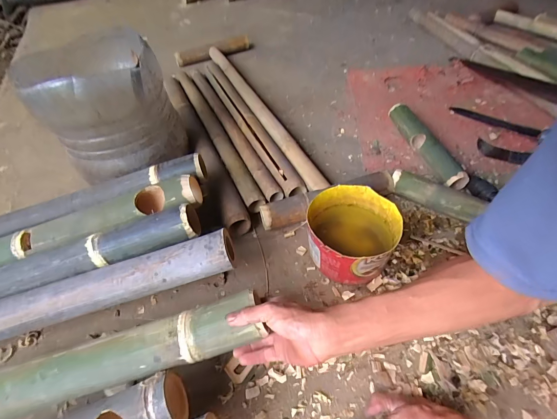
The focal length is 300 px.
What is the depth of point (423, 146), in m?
0.667
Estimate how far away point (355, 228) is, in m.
0.492
